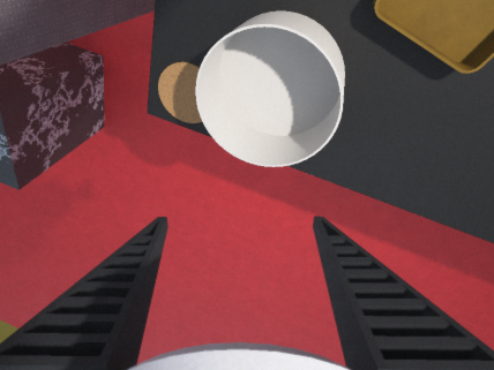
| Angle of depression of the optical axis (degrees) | 51 |
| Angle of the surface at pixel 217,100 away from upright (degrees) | 1 |
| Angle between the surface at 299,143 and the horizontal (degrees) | 90 |
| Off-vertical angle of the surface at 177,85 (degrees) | 90 |
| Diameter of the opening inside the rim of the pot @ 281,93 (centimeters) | 18.2 |
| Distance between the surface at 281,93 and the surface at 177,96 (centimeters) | 17.3 |
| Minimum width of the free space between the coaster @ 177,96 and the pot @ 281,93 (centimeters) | 0.8 |
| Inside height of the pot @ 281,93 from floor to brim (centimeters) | 8.8 |
